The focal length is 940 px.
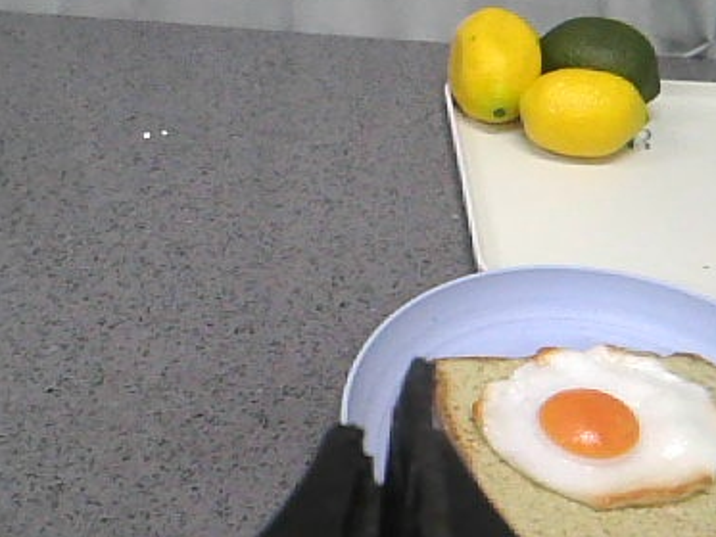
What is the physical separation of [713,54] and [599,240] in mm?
322

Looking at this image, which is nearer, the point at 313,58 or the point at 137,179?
the point at 137,179

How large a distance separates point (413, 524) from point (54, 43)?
0.691 metres

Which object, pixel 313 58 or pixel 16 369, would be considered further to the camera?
pixel 313 58

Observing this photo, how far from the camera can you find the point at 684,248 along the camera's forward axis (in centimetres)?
54.4

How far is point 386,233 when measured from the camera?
54.3 centimetres

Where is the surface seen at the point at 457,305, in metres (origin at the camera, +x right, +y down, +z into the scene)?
(0.049, 0.018, 0.456)

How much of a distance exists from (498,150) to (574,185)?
0.196 feet

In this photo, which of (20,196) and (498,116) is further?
(498,116)

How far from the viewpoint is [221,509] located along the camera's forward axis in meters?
0.379

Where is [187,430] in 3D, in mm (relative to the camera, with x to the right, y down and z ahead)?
(-74, 71, 413)

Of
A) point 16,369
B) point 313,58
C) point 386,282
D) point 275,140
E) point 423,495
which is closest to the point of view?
point 423,495

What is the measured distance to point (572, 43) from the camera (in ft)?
2.065

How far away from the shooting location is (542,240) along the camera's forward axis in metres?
0.542

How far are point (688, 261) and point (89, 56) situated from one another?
1.473 feet

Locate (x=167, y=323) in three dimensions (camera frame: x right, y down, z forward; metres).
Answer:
(-0.094, 0.027, 0.469)

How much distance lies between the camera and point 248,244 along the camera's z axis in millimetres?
528

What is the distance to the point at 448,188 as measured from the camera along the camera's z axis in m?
0.586

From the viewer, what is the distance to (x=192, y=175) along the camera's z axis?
0.582 m

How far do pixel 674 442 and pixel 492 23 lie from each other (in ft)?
1.151

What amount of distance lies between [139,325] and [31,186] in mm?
147

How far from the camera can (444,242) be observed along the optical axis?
21.16 inches

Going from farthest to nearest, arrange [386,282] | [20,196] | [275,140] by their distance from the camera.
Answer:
1. [275,140]
2. [20,196]
3. [386,282]
